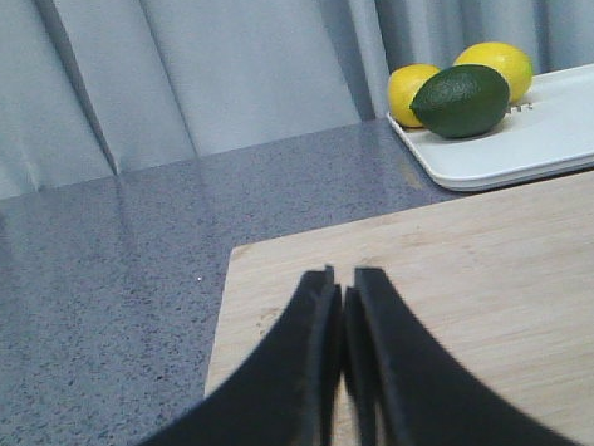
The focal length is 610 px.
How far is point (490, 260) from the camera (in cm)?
31.2
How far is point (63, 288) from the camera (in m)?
0.424
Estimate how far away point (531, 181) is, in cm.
43.9
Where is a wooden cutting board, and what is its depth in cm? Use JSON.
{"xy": [590, 305], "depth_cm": 26.0}
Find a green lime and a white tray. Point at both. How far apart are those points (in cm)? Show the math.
Green lime: pixel (462, 99), depth ≈ 52.5 cm
White tray: pixel (577, 121), depth ≈ 54.3 cm
Offset across the image ≈ 10.5 cm
Depth offset = 54.3 - 52.5 = 1.8 cm
Straight-line distance = √(offset across the image² + depth offset²) = √(10.5² + 1.8²) = 10.7 cm
